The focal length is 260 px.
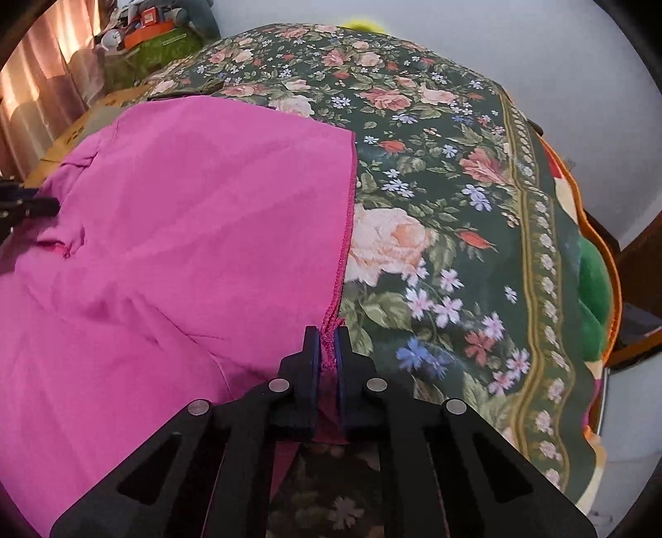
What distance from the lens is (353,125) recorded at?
0.223 m

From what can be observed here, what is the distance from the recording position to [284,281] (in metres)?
0.127

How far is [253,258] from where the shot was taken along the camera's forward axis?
13.1cm

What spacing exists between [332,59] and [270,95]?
0.263 m

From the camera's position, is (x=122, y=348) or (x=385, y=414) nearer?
(x=385, y=414)

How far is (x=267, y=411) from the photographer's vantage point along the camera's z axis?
0.216 ft

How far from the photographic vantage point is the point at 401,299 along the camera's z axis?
119 mm

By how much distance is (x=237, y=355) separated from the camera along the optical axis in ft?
0.364

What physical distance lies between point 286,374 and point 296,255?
6.7cm

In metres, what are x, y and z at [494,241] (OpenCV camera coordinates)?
(0.105, -0.020, 0.131)

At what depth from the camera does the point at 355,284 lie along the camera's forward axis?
5.08 inches

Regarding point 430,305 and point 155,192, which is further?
point 155,192

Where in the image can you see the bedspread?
(455, 206)

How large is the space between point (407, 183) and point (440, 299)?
10.4 centimetres

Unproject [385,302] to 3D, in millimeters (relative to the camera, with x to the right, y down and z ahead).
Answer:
(30, 14, 121)

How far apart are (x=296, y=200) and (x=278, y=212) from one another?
1.4 cm

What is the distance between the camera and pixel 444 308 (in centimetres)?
11.2
